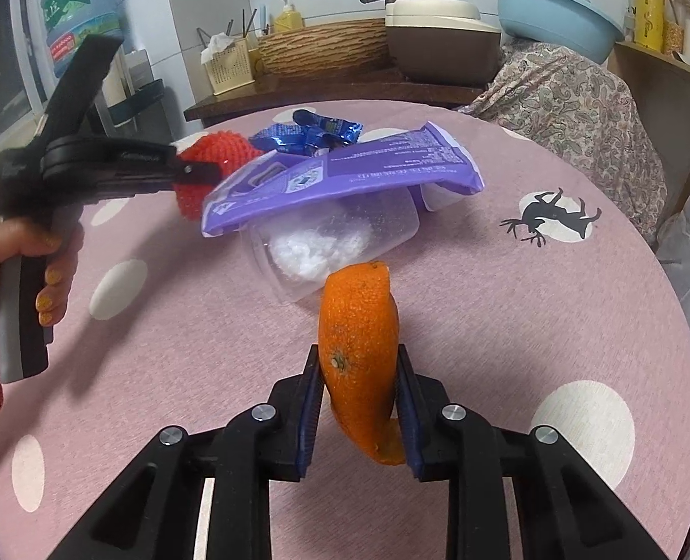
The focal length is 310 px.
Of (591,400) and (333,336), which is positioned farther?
(591,400)

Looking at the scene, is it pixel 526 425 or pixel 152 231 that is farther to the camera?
pixel 152 231

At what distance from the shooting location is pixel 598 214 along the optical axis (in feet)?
0.682

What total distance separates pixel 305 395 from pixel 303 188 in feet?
0.343

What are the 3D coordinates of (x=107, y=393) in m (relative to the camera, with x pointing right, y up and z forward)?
(-0.163, -0.077, 0.156)

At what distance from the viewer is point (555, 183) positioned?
0.794 feet

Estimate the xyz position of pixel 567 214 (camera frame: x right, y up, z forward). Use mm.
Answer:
(189, 55, 212)

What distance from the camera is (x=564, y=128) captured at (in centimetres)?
46.6

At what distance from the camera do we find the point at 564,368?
5.23 inches

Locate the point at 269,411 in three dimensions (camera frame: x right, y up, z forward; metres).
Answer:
(-0.021, -0.036, 0.078)

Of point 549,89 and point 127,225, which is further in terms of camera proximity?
point 549,89

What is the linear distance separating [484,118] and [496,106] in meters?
0.036

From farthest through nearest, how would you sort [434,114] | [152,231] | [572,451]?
[434,114] > [152,231] > [572,451]

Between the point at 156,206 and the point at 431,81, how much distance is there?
0.546 meters

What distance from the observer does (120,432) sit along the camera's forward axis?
0.450 feet

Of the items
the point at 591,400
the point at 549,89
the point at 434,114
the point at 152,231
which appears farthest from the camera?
the point at 549,89

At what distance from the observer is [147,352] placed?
17.6cm

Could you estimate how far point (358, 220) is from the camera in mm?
161

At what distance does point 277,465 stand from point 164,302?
18.6 cm

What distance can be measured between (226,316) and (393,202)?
12.4 centimetres

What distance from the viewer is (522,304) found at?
0.165 metres

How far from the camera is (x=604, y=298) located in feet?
0.508

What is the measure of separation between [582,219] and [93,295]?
44.6cm
